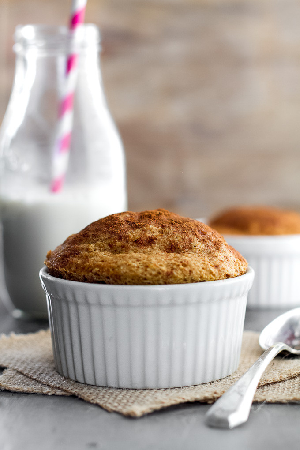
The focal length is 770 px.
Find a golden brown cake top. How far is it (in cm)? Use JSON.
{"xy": [145, 250], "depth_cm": 33.7}
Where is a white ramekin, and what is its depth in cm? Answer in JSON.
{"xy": [145, 330], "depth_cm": 32.4}
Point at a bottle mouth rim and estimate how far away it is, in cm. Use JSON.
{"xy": [54, 37], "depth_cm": 45.3}
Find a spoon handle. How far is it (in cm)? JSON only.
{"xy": [240, 394], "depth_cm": 29.8}
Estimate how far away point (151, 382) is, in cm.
32.8
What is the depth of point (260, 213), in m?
0.523
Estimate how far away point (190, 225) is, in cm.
35.1
